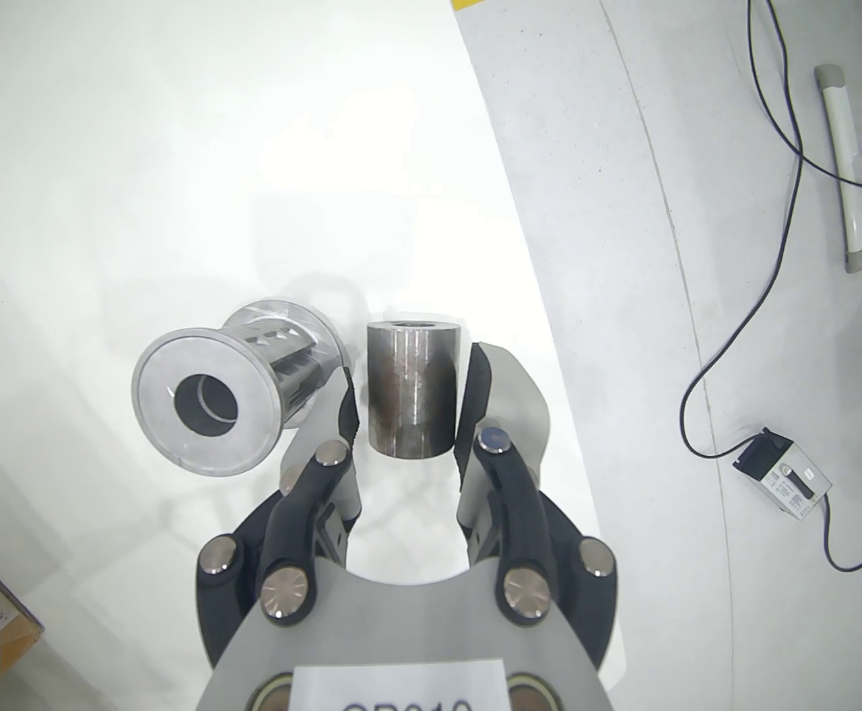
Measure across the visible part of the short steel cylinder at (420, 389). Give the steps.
Real size ≈ 3.1 cm
Edge pixels: (368, 389), (456, 389)
Size in the image = 456 - 368 = 88 px
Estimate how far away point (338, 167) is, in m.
0.13
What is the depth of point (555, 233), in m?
0.62
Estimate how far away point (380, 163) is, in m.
0.13
